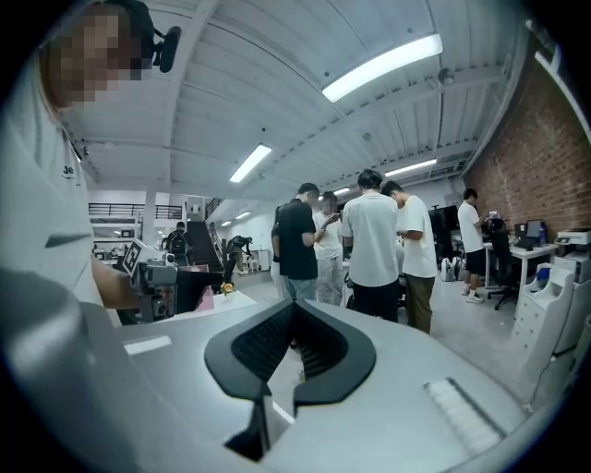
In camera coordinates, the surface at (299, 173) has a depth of 3.32 m.
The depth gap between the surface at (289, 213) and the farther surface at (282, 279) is 0.18 m.
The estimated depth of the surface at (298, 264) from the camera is 1.09 m.
